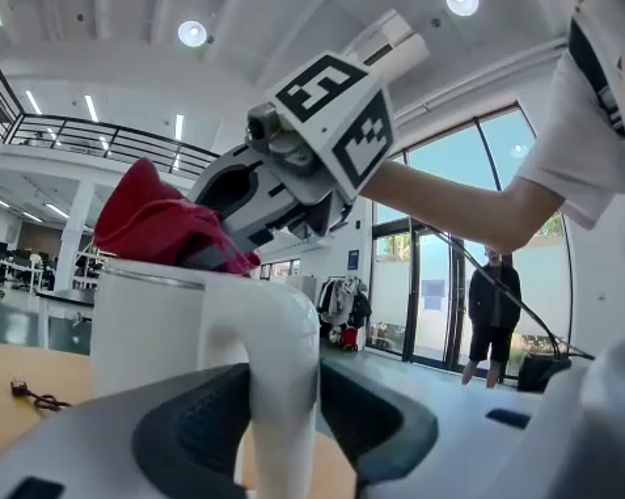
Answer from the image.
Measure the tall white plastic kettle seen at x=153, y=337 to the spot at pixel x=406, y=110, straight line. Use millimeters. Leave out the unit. 3786
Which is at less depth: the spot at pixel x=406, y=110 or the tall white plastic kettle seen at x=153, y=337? tall white plastic kettle seen at x=153, y=337
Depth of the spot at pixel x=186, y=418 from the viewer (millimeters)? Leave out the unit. 40
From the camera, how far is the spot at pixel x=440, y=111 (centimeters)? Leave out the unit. 242.0
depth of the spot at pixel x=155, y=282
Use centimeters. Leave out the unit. 8.6
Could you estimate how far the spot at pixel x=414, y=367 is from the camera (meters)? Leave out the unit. 2.314
